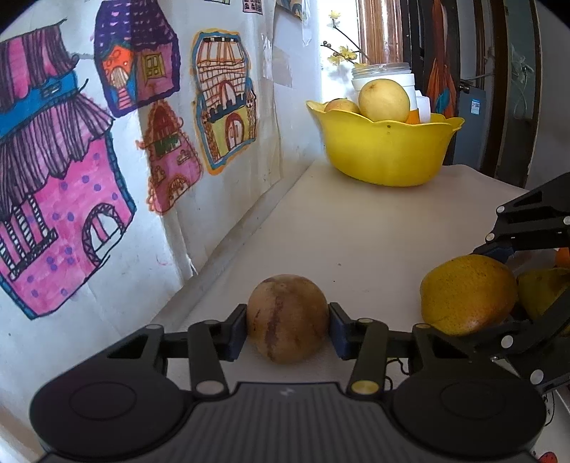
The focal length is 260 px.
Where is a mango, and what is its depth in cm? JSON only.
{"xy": [468, 293], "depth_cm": 12.0}
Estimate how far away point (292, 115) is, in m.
0.296
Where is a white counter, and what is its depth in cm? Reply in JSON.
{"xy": [356, 231], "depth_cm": 24.7}
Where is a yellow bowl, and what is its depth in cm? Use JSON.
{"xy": [384, 149], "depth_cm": 26.6}
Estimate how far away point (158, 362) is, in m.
0.073
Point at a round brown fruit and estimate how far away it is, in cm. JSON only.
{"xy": [288, 318], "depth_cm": 12.6}
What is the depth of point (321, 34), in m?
0.306
